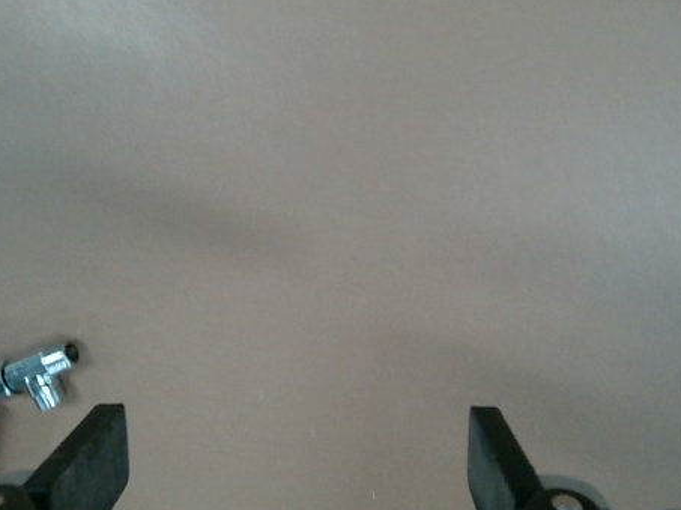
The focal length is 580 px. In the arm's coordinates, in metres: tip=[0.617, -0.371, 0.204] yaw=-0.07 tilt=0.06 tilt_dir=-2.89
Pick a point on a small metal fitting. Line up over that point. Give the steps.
Small metal fitting: at (33, 376)
Where the gripper would land: (337, 281)
Gap right in the picture ≈ -0.198 m
Gap up in the picture ≈ -0.059 m
Picture right, in the arm's axes = (cos(yaw), sin(yaw)) = (cos(-0.07), sin(-0.07)) = (0.998, -0.070)
Picture up, in the arm's axes = (-sin(yaw), cos(yaw)) = (0.070, 0.998)
Move = gap right × picture right + gap up × picture up = -0.198 × (0.998, -0.070) + (-0.059) × (0.070, 0.998) = (-0.202, -0.045) m
Target = tip + move = (0.617, -0.371) + (-0.202, -0.045) = (0.415, -0.416) m
Length of the move = √((-0.202)² + (-0.045)²) = 0.207 m
Lined up to begin with (within 0.02 m)? 0.207 ≥ 0.02, so no
